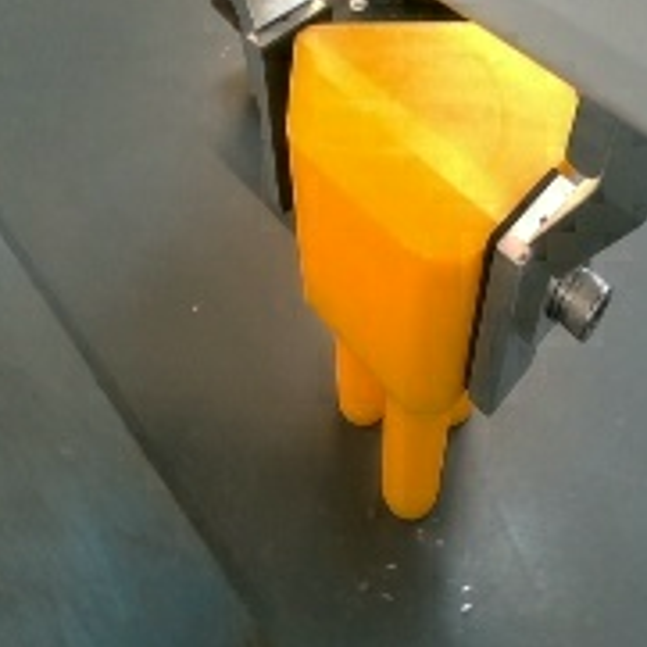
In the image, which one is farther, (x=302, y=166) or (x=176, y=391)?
(x=176, y=391)

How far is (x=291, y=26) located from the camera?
0.143 meters

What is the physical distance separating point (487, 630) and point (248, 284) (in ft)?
0.446

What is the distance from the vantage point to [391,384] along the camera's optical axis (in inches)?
5.33

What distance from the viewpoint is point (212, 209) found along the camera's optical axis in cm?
25.7

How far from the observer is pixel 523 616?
16.5 cm

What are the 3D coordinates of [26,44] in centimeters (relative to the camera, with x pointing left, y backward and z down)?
(16.1, -32.3, -11.3)

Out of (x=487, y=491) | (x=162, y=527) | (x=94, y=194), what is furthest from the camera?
(x=94, y=194)

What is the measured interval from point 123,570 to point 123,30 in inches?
9.97

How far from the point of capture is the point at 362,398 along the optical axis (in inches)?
7.39

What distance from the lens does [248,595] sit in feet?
0.573

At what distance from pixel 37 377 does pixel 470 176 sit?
0.486 feet

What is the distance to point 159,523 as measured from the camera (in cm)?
16.7

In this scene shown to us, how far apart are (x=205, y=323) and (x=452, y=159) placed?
13.8 cm

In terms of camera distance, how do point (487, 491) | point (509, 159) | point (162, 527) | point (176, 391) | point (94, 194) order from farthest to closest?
point (94, 194) → point (176, 391) → point (487, 491) → point (162, 527) → point (509, 159)

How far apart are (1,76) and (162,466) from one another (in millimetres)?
207

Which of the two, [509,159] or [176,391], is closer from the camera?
[509,159]

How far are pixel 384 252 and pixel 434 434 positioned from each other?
0.174ft

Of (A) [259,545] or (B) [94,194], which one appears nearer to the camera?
(A) [259,545]

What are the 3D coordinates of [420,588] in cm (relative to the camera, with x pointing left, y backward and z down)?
(-3.1, -17.2, 6.3)

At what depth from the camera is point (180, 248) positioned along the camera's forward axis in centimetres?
24.6

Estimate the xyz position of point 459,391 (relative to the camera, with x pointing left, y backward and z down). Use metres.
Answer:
(-0.033, -0.131, 0.012)

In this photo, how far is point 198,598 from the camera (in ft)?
0.502
